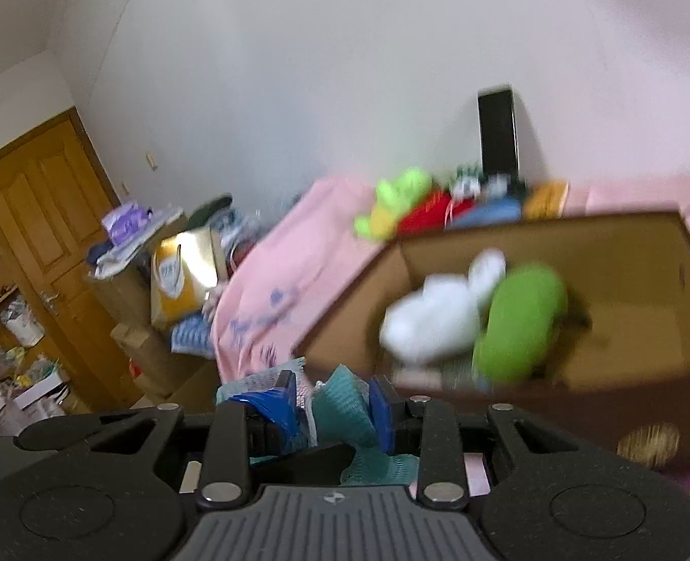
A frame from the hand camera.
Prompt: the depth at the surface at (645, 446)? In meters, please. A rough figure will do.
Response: 0.15

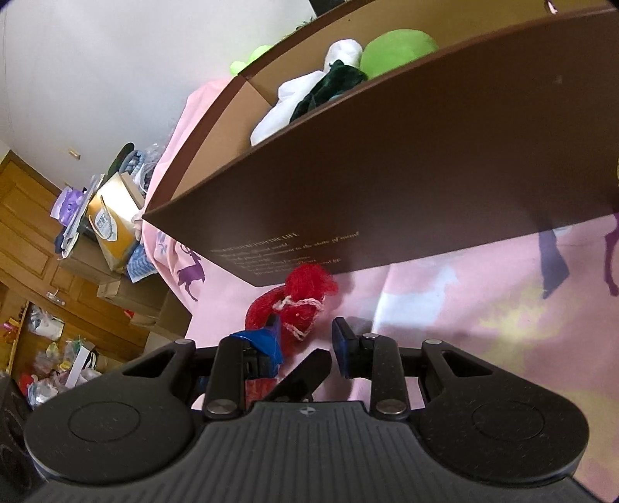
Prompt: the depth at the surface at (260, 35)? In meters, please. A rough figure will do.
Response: 0.52

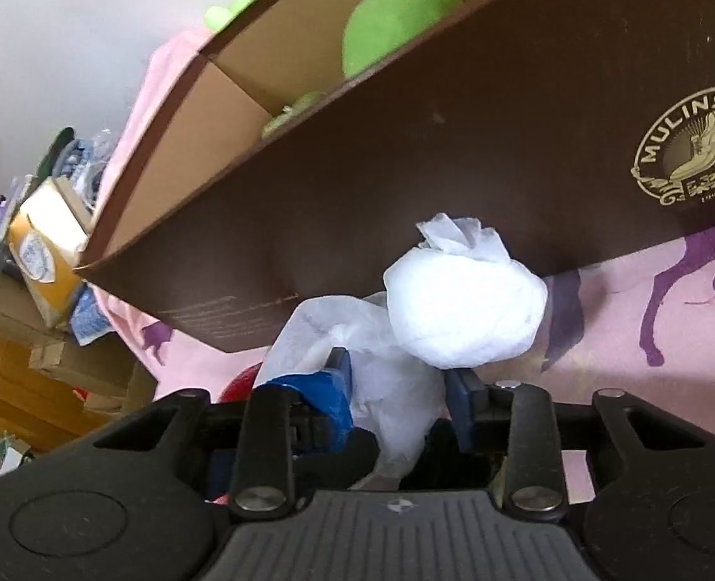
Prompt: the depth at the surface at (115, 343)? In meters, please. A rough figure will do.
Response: 1.09

